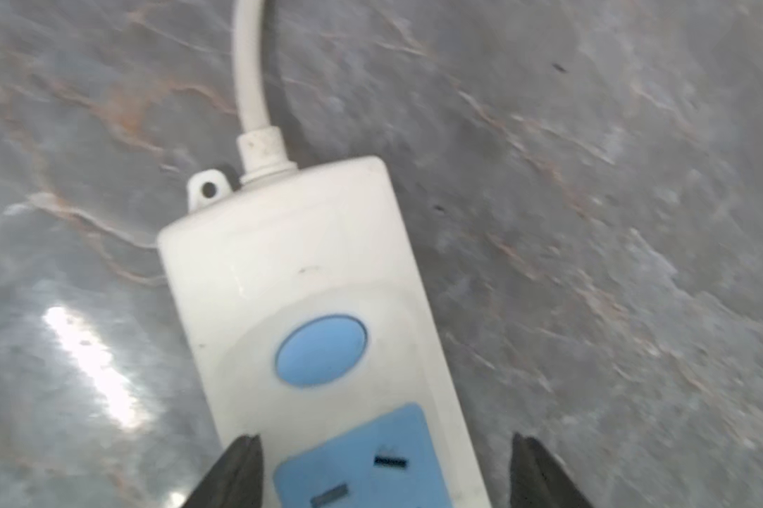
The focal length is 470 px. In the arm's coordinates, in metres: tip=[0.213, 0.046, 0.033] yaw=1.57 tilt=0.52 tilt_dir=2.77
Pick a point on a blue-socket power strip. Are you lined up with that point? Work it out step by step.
Blue-socket power strip: pixel (302, 271)
Spot straight below the gripper: (383, 456)
Error right in the picture ≈ -0.016 m
Error up in the picture ≈ 0.036 m
Picture right, in the arm's axes = (cos(yaw), sin(yaw)) = (cos(1.57), sin(1.57)) = (0.001, 1.000)
Picture up, in the arm's axes = (-sin(yaw), cos(yaw)) = (-1.000, 0.001)
Move = error right × picture right + error up × picture up = -0.016 × (0.001, 1.000) + 0.036 × (-1.000, 0.001) = (-0.036, -0.016) m
New position = tip + move = (0.213, 0.046) + (-0.036, -0.016) = (0.177, 0.030) m
Distance to move = √((-0.036)² + (-0.016)²) = 0.039 m
Lined up (within 0.02 m)? 0.039 ≥ 0.02, so no
